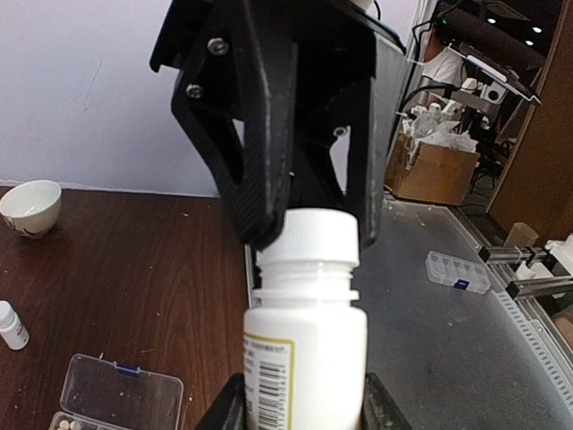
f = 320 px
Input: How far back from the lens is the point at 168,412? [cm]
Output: around 27.7 cm
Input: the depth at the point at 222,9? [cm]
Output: around 8.6 cm
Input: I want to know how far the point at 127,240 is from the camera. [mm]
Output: around 486 mm
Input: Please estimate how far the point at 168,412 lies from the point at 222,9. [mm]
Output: around 343 mm
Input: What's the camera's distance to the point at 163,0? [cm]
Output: around 47.0 cm
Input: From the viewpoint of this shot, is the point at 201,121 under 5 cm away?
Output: no
